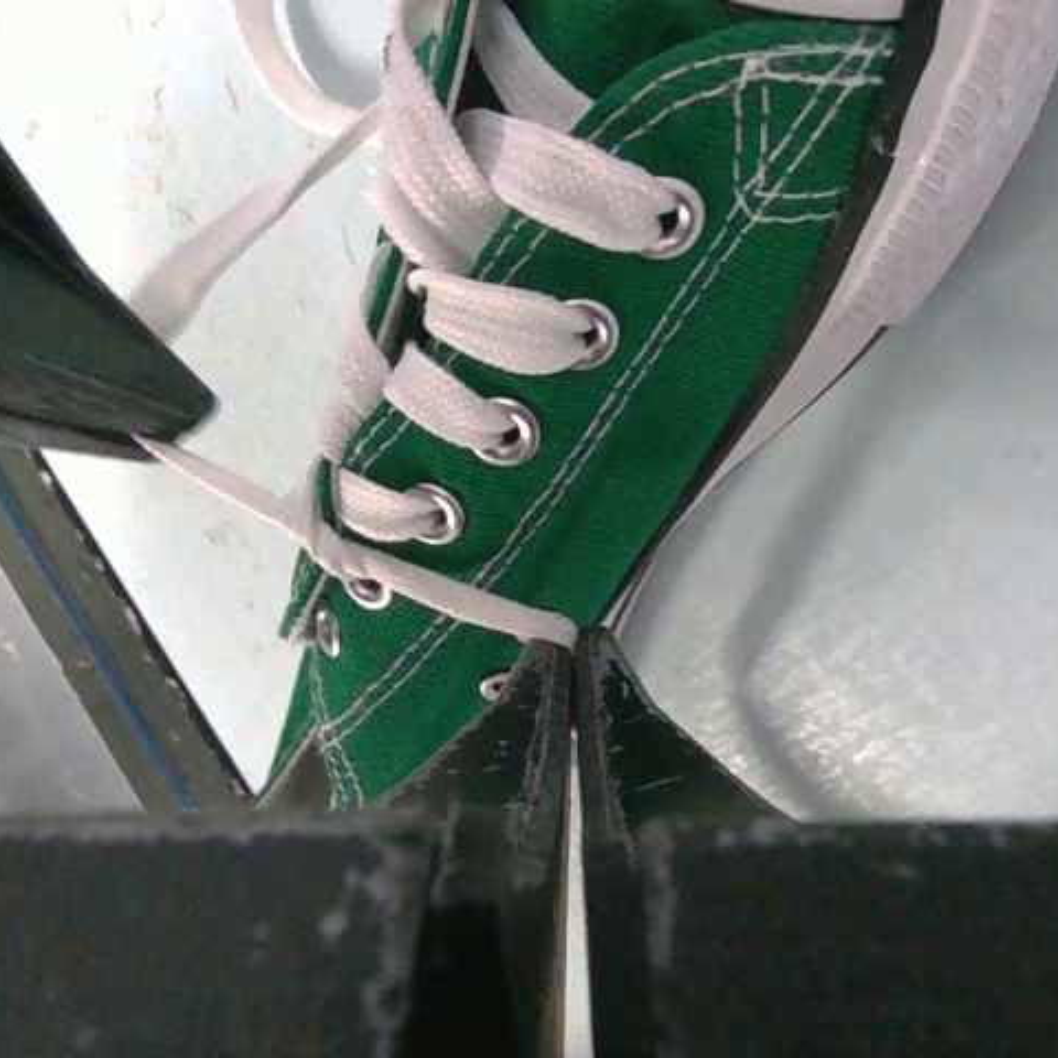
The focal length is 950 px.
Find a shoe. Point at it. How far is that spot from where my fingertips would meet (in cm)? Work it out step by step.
Where the fingertips would meet: pixel (574, 644), depth ≈ 14.9 cm
Shoe: pixel (691, 175), depth ≈ 10.8 cm
Ahead = object depth − fingertip depth = 10.8 − 14.9 = -4.1 cm
Right of the fingertips ≈ 1.4 cm
Down from the fingertips ≈ -5.8 cm
Total distance = √(ahead² + right² + down²) = √((-4.1)² + 1.4² + (-5.8)²) = 7.2 cm
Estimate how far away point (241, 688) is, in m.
0.360
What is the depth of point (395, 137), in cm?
12.0
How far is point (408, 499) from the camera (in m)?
0.136
